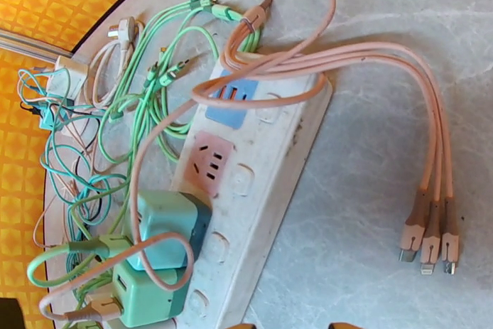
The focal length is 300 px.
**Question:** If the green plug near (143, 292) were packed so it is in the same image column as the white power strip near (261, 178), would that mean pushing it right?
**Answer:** yes

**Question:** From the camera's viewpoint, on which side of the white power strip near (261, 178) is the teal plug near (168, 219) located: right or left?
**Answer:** left

